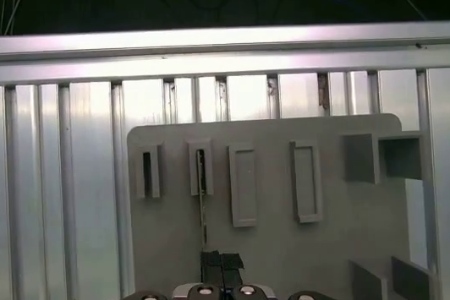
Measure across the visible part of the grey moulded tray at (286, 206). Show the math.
Physical size ≈ 20.7 cm
Opposite edges: (132, 233), (407, 220)
Size in the image = sqrt((407 - 132)^2 + (233 - 220)^2) = 275 px
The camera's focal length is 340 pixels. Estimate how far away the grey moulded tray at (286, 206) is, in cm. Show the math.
Depth = focal length * physical size / size in the image = 340 * 20.7 / 275 = 25.6 cm
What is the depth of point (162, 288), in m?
0.244
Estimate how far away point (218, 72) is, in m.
0.258
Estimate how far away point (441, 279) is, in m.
0.259
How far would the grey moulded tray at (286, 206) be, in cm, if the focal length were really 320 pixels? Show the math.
Depth = focal length * physical size / size in the image = 320 * 20.7 / 275 = 24.1 cm
